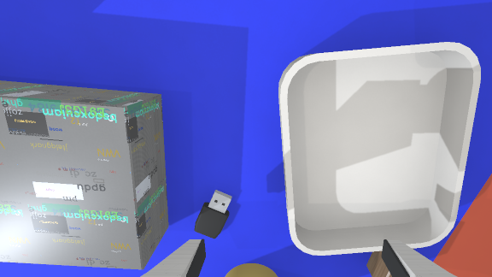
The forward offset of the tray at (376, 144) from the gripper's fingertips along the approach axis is 1.4 inches.
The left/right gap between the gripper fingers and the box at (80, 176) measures 4.1 inches left.
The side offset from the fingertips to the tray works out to 2.1 inches right.
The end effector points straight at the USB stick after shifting 2.0 inches left and 0.2 inches up.
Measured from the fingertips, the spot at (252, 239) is 2.0 inches away.
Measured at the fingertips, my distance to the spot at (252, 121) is 3.1 inches.
